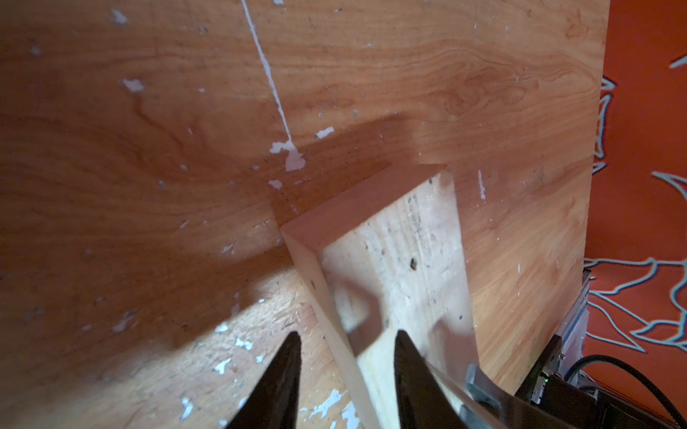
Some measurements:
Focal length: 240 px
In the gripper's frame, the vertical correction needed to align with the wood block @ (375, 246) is 3.3 centimetres up.
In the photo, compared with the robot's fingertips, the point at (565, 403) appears lower.
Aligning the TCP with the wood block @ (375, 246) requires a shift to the right.
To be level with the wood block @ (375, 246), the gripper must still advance 1.5 centimetres.
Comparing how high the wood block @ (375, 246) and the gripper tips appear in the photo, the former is higher.
